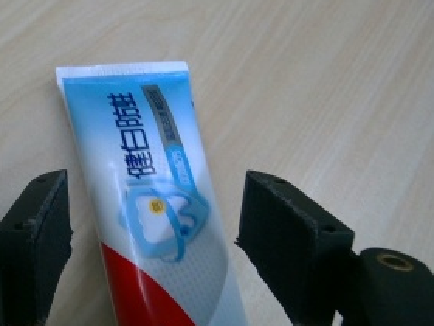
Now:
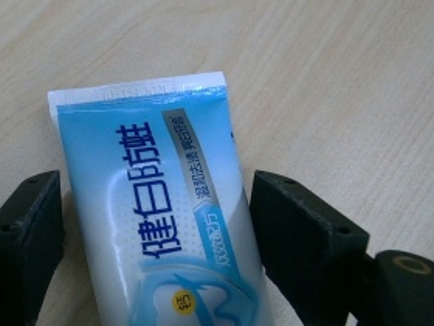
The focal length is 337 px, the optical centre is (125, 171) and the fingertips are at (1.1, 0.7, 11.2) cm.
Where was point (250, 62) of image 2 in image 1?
[201, 56]
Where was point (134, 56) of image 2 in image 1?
[114, 49]
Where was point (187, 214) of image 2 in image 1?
[159, 151]
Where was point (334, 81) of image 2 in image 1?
[261, 71]
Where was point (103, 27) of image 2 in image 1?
[90, 27]
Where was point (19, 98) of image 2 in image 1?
[24, 77]
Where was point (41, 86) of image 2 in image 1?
[42, 68]
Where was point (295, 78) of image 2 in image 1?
[234, 68]
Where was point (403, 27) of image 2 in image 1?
[309, 36]
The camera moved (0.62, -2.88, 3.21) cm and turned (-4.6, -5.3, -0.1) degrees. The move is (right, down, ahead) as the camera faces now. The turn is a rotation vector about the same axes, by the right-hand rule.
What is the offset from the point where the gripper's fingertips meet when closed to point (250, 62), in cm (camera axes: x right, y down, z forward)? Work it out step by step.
Same point in image 1: (201, 56)
Lens distortion: small
Without the rotation = (201, 56) rotated by (4.6, 5.3, 0.1) degrees = (238, 22)
Shift in y = 22 - 62 = -40 px
Pixels from centre = 22 - 171 = -149 px
Depth = (focal length * move down - pixels from centre * move ahead) / shift = (337 * (-2.88) - (-149) * 3.21) / (-40) = (-970.56 - (-478.29)) / (-40) = -492.27 / (-40) = 12.3 cm
Right of the camera = (x - centre x) * depth / focal length = (250 - 125) * 12.3 / 337 = 4.6 cm
Down from the camera = (y - centre y) * depth / focal length = (62 - 171) * 12.3 / 337 = -4.0 cm
From the fingertips = (right, down, depth) - fingertips = (4.6, -4.0, 12.3) - (1.1, 0.7, 11.2) = (3.5, -4.7, 1.1) cm
Between the fingers? no
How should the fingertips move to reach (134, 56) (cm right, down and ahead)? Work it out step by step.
Same point in image 1: (114, 49)
Lens distortion: small
Without the rotation = (114, 49) rotated by (4.6, 5.3, 0.1) degrees = (146, 17)
Shift in y = 17 - 56 = -39 px
Pixels from centre = 17 - 171 = -154 px
Depth = (focal length * move down - pixels from centre * move ahead) / shift = (337 * (-2.88) - (-154) * 3.21) / (-39) = (-970.56 - (-494.34)) / (-39) = -476.22 / (-39) = 12.2 cm
Right of the camera = (x - centre x) * depth / focal length = (134 - 125) * 12.2 / 337 = 0.3 cm
Down from the camera = (y - centre y) * depth / focal length = (56 - 171) * 12.2 / 337 = -4.2 cm
From the fingertips = (right, down, depth) - fingertips = (0.3, -4.2, 12.2) - (1.1, 0.7, 11.2) = (-0.8, -4.9, 1.0) cm
Between the fingers? no
